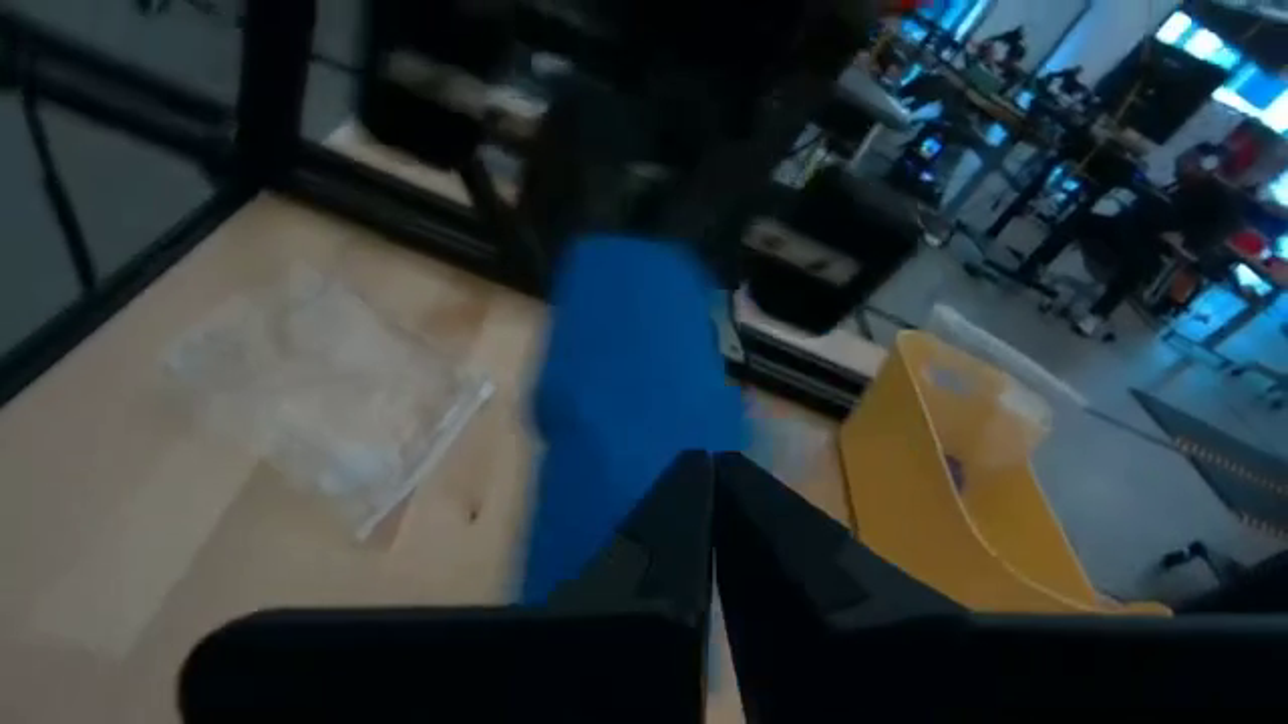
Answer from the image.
<question>How wide does the plastic bag at pixel (310, 381) measure in centimetres?</question>
<answer>Looks like 17.9 centimetres.</answer>
<question>What distance is the plastic bag at pixel (310, 381) from the camera at in centimetres?</question>
<answer>It's 42.0 centimetres away.</answer>
